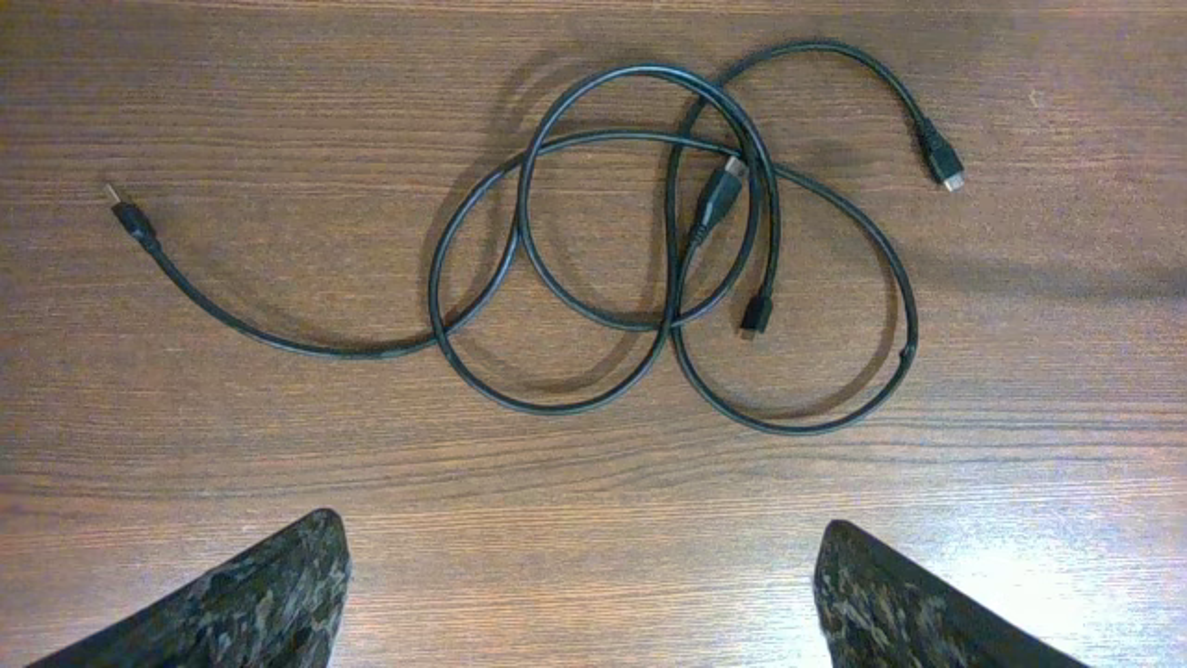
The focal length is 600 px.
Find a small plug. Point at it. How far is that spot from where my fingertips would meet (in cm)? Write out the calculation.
Where the fingertips would meet: pixel (588, 548), depth ~ 9.5 cm
Small plug: pixel (941, 156), depth ~ 35.4 cm
Ahead = object depth - fingertip depth = 35.4 - 9.5 = 25.9 cm
Right of the fingertips ~ 20.6 cm
Down from the fingertips ~ -13.9 cm
Distance = sqrt(ahead**2 + right**2 + down**2) = sqrt(25.9**2 + 20.6**2 + (-13.9)**2) = 35.9 cm
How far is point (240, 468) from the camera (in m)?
0.328
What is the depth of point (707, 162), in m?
0.351
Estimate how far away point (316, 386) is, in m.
0.332
